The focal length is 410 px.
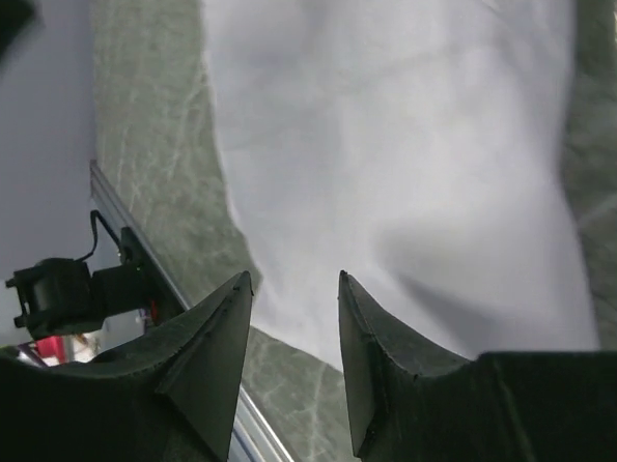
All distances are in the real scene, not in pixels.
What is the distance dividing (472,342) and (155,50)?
413 millimetres

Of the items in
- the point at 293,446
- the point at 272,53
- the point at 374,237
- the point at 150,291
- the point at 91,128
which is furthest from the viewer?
the point at 91,128

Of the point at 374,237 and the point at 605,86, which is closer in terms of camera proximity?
the point at 605,86

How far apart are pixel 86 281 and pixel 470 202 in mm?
465

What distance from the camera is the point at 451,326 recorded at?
0.18 m

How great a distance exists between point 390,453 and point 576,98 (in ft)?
0.46

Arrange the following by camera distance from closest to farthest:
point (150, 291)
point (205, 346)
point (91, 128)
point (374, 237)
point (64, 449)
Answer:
1. point (64, 449)
2. point (205, 346)
3. point (374, 237)
4. point (150, 291)
5. point (91, 128)

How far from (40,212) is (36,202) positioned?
2.2 cm

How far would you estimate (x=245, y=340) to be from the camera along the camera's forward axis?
0.442 feet

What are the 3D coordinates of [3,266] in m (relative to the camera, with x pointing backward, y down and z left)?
(-0.719, 0.064, 0.545)

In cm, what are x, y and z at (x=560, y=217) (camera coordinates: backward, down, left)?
(-15.0, -0.5, -9.3)

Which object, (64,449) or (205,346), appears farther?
(205,346)

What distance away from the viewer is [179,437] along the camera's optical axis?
70 mm

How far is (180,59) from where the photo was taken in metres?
0.38

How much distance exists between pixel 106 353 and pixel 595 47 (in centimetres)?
17.0

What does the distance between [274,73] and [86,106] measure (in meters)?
0.56

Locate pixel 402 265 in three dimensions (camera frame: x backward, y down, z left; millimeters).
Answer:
(-195, 17, -45)

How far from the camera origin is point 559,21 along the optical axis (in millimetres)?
143

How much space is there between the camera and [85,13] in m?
0.59

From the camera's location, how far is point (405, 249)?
0.19 m

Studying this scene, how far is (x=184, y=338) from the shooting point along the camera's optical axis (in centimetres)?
8.6

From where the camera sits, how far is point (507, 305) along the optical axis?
16.2 centimetres

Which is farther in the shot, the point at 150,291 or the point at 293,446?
the point at 150,291
